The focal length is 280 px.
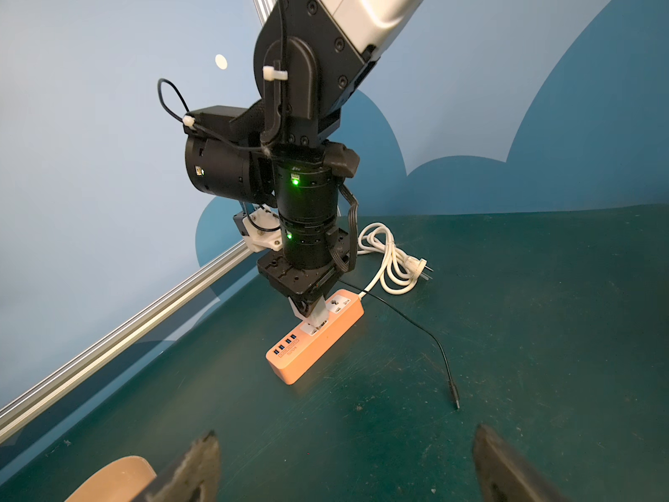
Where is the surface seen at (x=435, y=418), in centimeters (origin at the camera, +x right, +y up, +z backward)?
(10.0, -15.6, -26.5)

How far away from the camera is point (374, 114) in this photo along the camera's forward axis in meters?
0.643

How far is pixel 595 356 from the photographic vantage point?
0.868 ft

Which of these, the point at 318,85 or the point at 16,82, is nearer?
the point at 318,85

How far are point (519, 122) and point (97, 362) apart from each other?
2.589 ft

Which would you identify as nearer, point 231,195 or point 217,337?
point 231,195

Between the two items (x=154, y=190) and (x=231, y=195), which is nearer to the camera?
(x=231, y=195)

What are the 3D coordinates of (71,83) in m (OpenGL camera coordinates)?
(-0.390, 0.232, -0.451)

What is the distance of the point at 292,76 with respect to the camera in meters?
0.172

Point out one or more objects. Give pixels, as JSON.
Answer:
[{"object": "thin black cable", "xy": [454, 392]}]

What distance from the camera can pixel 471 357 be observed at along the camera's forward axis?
30.6 centimetres

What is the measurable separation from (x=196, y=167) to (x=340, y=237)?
0.131 m

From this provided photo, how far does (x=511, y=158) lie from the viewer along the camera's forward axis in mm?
516

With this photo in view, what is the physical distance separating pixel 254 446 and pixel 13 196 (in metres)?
0.466

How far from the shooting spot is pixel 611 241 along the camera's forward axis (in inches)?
15.07

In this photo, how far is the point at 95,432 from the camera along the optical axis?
0.393 m

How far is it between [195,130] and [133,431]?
38.2 cm

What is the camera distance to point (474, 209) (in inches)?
23.47
